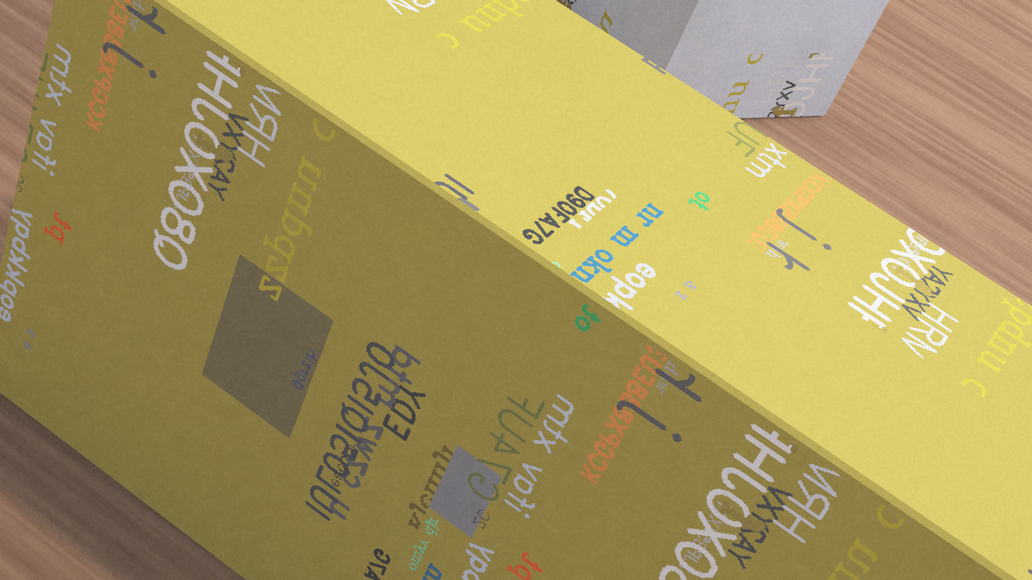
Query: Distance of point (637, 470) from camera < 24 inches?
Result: yes
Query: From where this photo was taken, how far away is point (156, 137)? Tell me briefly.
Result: 11.7 inches, roughly.
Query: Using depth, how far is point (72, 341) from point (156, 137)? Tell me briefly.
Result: approx 2.1 inches
